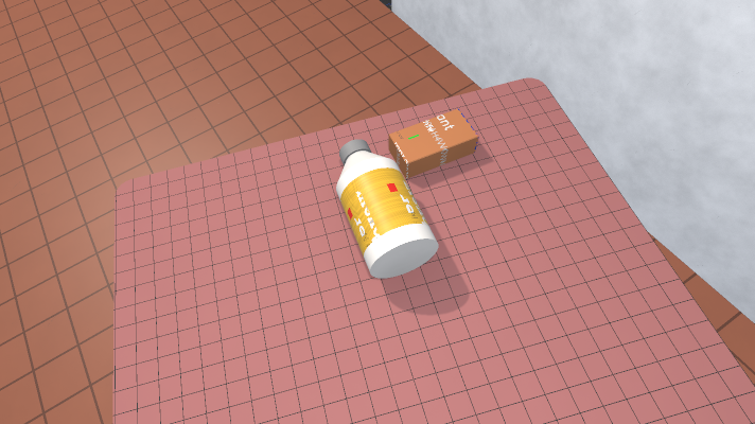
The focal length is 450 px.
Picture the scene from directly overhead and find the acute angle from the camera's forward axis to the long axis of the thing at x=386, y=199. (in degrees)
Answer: ~19 deg
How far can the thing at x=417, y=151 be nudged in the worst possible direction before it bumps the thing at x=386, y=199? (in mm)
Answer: ~14 mm
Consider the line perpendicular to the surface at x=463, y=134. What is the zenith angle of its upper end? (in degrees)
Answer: ~1 deg
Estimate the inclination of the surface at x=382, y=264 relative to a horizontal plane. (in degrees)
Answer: ~90 deg
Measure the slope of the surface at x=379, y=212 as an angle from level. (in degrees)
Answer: ~17 deg
